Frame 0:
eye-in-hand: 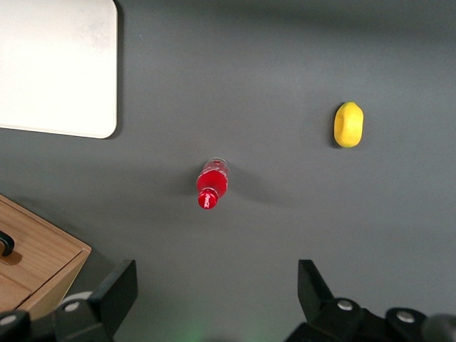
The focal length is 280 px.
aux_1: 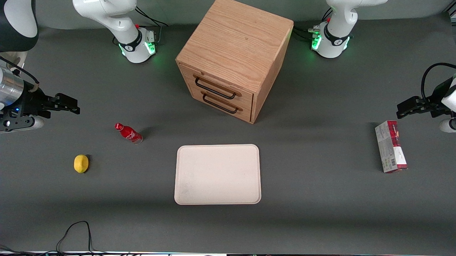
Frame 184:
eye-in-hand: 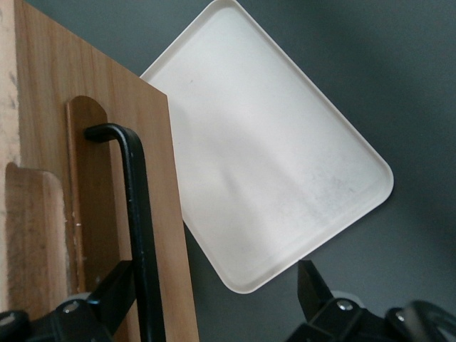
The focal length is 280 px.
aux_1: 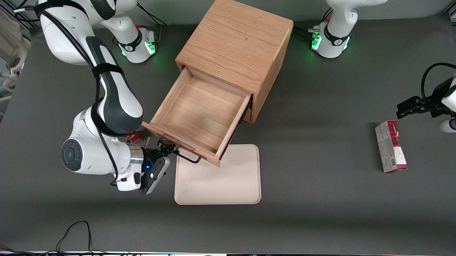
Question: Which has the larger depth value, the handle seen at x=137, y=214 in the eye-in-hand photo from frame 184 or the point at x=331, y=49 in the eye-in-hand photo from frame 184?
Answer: The point at x=331, y=49 in the eye-in-hand photo from frame 184.

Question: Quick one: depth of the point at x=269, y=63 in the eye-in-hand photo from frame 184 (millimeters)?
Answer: 397 millimetres.

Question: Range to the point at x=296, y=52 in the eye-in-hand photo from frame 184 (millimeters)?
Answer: 384 millimetres.

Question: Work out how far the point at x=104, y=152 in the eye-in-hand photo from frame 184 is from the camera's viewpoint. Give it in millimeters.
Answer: 171 millimetres.

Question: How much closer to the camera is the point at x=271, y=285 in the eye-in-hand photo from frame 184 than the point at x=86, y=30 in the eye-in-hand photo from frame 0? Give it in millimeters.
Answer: 137 millimetres.

